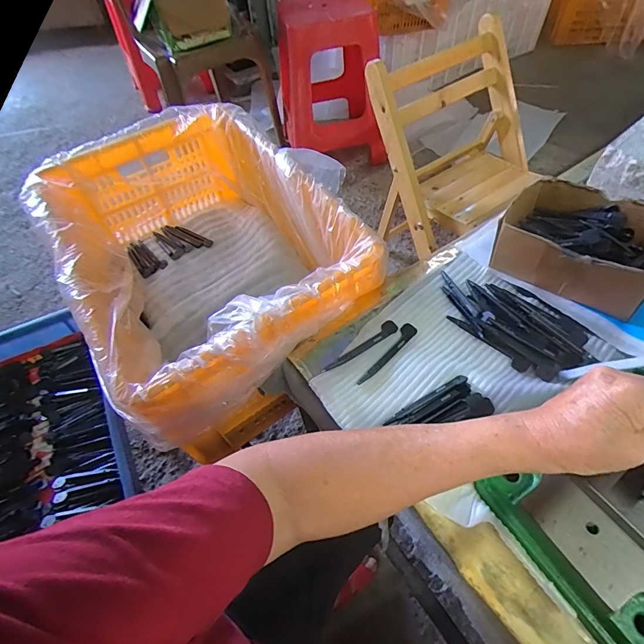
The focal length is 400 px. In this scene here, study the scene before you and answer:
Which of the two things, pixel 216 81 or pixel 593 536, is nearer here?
pixel 593 536

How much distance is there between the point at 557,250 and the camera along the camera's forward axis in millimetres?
419

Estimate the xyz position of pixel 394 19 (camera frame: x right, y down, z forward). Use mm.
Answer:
(238, -997, 1313)

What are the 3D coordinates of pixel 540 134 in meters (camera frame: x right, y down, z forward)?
(0.801, -0.687, 1.462)

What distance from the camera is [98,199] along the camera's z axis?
25.41 inches

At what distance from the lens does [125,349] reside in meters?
0.453

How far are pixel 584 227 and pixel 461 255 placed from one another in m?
0.133

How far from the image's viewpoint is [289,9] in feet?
3.701

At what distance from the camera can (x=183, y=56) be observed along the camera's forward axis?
1.119 meters

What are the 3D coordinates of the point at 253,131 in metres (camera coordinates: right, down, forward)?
(-0.107, -0.298, 0.624)

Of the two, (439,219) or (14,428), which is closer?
(14,428)

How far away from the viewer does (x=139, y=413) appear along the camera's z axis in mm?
401

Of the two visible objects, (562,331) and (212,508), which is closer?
(212,508)

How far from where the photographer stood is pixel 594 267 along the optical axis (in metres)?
0.405

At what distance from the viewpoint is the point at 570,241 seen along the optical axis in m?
0.437

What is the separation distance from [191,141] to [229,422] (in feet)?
1.561

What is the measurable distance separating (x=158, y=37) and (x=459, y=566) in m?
1.333

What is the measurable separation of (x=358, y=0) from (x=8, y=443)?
136.1 cm

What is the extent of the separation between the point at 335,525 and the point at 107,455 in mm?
437

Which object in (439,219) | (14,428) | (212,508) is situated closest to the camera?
(212,508)

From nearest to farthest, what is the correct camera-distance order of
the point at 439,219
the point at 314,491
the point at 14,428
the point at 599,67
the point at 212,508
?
the point at 212,508 < the point at 314,491 < the point at 14,428 < the point at 439,219 < the point at 599,67

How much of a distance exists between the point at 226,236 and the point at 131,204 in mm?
167

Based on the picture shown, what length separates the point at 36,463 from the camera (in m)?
0.579
